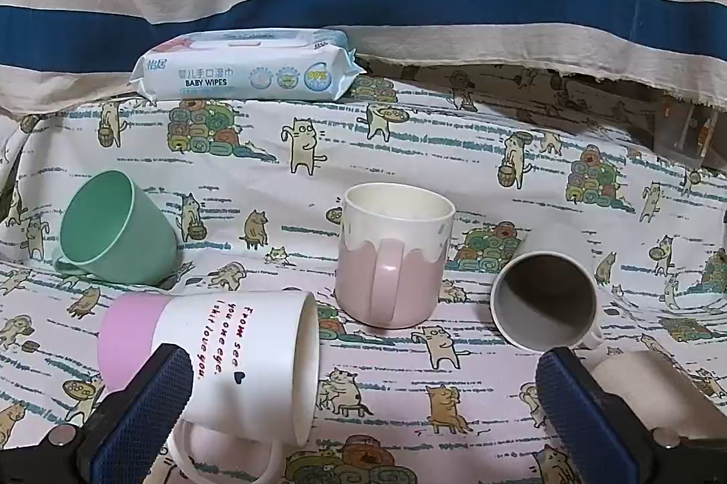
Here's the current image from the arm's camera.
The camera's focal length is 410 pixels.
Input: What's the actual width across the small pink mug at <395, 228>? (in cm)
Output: 7.7
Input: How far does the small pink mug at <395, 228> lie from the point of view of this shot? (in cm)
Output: 26.7
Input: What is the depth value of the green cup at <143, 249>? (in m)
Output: 0.311
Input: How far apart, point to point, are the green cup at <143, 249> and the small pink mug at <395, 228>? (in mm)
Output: 211
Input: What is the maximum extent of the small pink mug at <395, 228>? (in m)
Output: 0.117
